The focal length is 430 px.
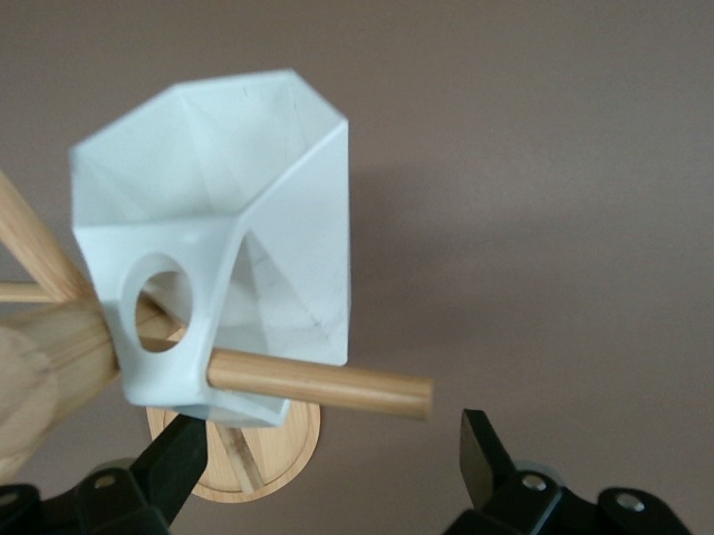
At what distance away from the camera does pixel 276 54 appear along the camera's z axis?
35.9cm

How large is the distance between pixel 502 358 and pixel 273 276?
334 mm

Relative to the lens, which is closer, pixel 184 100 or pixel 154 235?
pixel 154 235

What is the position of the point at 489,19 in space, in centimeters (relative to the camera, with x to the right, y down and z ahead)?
(11.7, -23.1, 39.1)

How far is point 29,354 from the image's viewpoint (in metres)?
0.08

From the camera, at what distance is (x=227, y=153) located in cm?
17.3

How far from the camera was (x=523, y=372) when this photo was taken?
0.42 m

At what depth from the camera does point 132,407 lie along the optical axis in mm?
354

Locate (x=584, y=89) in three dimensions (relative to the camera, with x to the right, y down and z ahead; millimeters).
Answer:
(214, -175, 411)

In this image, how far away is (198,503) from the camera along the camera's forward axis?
14.47 inches

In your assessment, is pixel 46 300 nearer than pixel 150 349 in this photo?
No

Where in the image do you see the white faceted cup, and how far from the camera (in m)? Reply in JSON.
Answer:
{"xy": [223, 223], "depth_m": 0.104}

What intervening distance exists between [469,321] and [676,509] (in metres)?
0.32

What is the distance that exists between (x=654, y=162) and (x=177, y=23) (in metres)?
0.46

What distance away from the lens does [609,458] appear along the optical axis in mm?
438

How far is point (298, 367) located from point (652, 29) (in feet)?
1.67

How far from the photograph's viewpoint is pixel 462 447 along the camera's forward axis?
0.480 ft

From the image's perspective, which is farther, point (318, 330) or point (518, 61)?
point (518, 61)
